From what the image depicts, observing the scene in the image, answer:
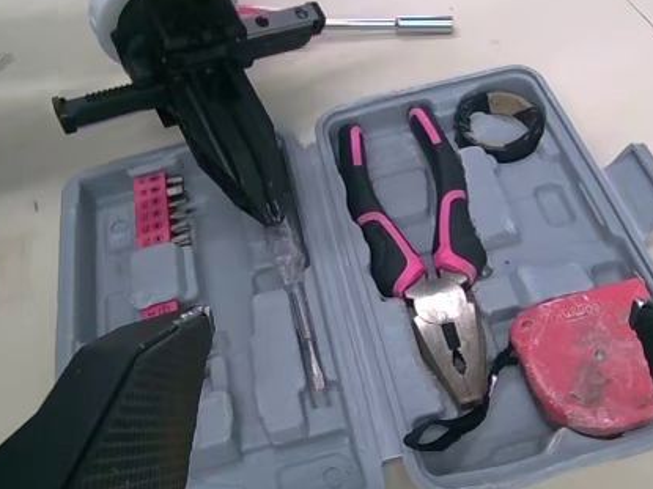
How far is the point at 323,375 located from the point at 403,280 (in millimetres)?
51

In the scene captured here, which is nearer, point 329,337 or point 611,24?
point 329,337

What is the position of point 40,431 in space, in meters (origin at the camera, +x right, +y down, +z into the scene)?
(-0.030, 0.019, 0.064)

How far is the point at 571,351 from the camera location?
0.227m

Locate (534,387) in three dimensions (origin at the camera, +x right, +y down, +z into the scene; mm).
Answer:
(78, 54, 224)

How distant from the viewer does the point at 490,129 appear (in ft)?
1.008

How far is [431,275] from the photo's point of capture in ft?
0.870

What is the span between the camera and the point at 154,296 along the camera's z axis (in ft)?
0.875

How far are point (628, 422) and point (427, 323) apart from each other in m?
0.082

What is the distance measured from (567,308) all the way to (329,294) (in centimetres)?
9.6

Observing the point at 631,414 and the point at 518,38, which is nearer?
the point at 631,414

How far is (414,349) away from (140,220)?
146mm

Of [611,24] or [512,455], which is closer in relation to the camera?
[512,455]

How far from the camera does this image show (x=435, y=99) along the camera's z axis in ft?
1.027

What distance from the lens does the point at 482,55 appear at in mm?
368

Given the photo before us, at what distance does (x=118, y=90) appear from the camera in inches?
10.55

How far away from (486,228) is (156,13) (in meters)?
0.164

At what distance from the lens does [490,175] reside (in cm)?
28.4

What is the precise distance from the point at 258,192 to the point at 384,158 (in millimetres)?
80

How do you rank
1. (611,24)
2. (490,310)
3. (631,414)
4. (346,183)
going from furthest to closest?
1. (611,24)
2. (346,183)
3. (490,310)
4. (631,414)

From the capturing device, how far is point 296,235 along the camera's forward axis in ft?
0.912

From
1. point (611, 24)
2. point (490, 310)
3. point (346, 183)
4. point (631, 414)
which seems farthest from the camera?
point (611, 24)

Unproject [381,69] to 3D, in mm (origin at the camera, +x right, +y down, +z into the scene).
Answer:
(33, -105, 372)
